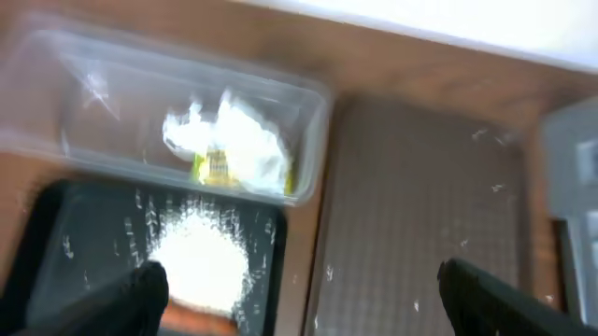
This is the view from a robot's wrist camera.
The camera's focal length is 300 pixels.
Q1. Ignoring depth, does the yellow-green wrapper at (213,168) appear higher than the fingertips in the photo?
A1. Yes.

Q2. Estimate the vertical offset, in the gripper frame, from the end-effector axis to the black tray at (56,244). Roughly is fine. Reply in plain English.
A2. The up/down move of the end effector in its own frame that lines it up with the black tray at (56,244) is 15 cm down.

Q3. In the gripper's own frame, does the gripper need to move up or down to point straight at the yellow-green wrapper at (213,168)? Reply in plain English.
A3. Move down.

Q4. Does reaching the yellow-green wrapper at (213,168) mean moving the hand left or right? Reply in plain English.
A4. Confirmed: left.

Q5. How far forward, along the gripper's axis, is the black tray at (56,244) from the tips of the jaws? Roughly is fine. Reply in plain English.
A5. I'd say 20 cm.

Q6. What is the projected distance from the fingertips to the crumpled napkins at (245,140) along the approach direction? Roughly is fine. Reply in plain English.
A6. Estimated 27 cm.

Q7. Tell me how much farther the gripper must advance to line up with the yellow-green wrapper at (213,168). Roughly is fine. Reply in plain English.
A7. Close to 26 cm.

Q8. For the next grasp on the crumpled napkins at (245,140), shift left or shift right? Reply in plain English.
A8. Left for the crumpled napkins at (245,140).

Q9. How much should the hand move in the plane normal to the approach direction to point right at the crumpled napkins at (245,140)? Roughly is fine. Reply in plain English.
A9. It's 7 cm to the left and 6 cm down in the gripper's frame.

